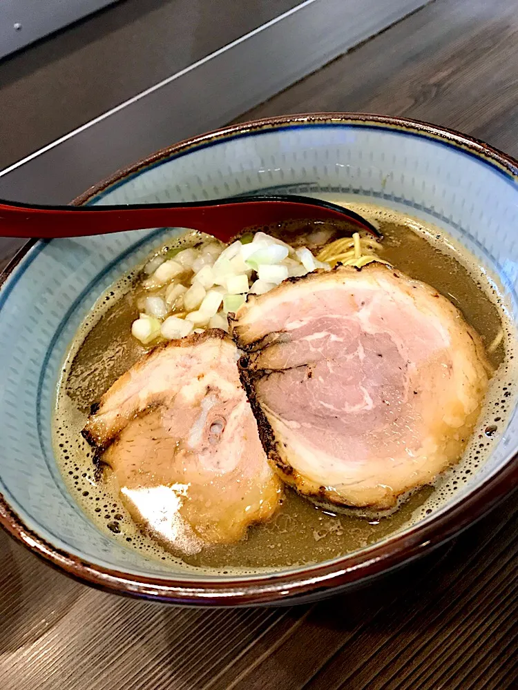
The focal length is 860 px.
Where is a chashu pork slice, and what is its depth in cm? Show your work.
Position in the image: (360, 383)
Endpoints: (244, 304), (462, 451)
Apparent size = sqrt((462 - 244)**2 + (451 - 304)**2) = 263 px
Physical size ~ 9.2 cm
Depth = focal length * physical size / apparent size = 860 * 9.2 / 263 = 30.1 cm
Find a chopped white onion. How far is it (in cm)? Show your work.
Position in the image: (268, 255)
Endpoints: (246, 262), (287, 250)
Apparent size = sqrt((287 - 246)**2 + (262 - 250)**2) = 43 px
Physical size ~ 1.7 cm
Depth = focal length * physical size / apparent size = 860 * 1.7 / 43 = 34.0 cm
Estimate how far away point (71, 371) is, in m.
0.340
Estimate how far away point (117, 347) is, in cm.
34.7
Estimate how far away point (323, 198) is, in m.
0.365
